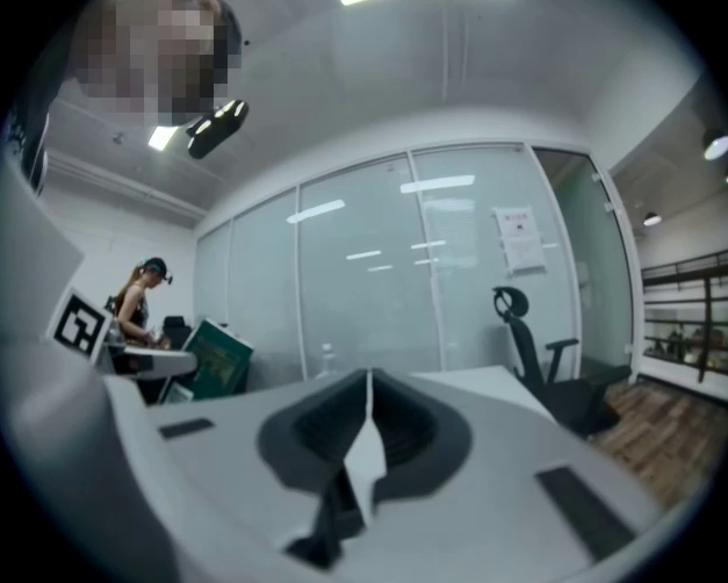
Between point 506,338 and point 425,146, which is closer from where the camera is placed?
point 506,338

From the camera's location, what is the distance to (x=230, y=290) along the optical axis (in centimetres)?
176.4

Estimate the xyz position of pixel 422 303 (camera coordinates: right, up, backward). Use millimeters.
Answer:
(390, -83, -1129)

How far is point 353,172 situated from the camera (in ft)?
4.468

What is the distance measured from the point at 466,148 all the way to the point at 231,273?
271.4 centimetres

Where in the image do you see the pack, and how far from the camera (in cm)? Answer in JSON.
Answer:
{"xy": [220, 355], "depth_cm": 19.4}

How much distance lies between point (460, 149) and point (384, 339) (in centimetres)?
166.8

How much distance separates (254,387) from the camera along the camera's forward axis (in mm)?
1575

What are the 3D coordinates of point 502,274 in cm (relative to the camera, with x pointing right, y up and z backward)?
(92.3, 10.8, -97.0)

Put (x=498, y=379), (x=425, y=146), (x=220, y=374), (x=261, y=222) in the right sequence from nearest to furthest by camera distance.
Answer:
(x=220, y=374) → (x=498, y=379) → (x=425, y=146) → (x=261, y=222)

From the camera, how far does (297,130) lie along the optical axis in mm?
1636

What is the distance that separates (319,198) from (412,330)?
1.375 meters

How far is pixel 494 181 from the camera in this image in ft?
3.260

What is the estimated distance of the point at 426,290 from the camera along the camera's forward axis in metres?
1.124

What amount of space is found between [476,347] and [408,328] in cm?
48.3

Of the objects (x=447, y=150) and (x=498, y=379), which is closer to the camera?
(x=498, y=379)

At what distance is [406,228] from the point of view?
3.901 ft

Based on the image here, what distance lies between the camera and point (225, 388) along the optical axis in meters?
0.197
